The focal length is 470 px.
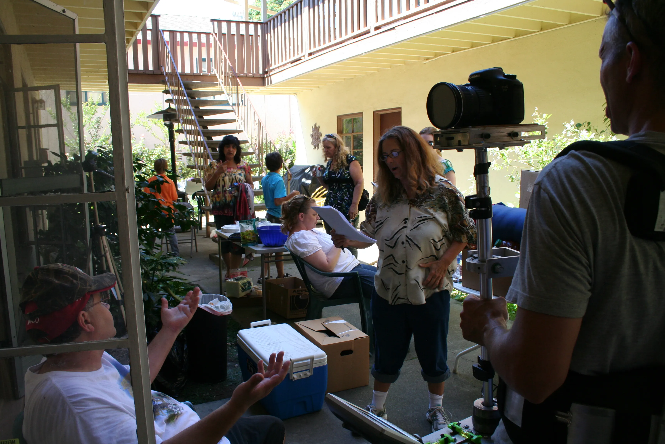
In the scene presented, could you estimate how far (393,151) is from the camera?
7.88ft

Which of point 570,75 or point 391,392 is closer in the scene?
point 391,392

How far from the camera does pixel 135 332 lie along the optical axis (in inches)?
44.9

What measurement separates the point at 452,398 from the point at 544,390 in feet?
7.42

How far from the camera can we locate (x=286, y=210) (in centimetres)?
398

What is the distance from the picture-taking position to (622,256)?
0.78m

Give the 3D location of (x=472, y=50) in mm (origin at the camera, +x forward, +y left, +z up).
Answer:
(6723, -2020, 2474)

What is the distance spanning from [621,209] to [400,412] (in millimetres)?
2321

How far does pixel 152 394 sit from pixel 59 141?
94 cm

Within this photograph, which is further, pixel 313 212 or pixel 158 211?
pixel 313 212

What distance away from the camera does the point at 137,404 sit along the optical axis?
117 centimetres

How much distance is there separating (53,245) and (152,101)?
52.0 ft

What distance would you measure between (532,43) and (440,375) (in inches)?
196

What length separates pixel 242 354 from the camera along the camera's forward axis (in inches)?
117

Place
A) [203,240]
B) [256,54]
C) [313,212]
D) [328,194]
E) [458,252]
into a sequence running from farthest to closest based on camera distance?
1. [256,54]
2. [203,240]
3. [328,194]
4. [313,212]
5. [458,252]

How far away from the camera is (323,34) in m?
8.72

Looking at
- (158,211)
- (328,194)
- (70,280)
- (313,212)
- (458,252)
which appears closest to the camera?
(70,280)

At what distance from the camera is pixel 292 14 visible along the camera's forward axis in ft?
32.3

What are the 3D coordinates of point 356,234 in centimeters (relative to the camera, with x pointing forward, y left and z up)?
(241, -13, -6)

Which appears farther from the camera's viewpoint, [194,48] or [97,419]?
[194,48]

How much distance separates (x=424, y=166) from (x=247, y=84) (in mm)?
9333

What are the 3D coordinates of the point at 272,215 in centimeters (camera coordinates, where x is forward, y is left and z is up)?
(555, 71, 7)

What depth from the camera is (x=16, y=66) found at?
1109 mm
